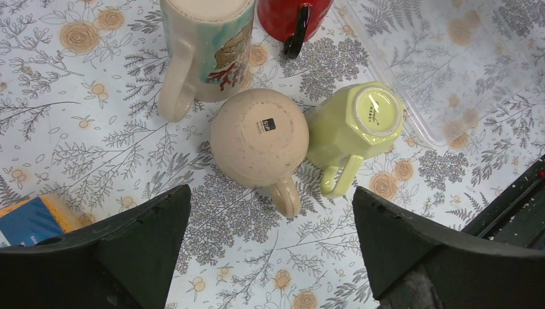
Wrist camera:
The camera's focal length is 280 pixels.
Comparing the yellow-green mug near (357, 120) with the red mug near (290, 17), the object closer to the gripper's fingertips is the yellow-green mug.
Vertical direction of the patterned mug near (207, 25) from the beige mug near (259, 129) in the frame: up
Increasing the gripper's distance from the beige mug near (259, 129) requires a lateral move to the right.
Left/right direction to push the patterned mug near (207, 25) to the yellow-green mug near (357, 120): right.
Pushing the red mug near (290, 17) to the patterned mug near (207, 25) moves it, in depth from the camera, closer
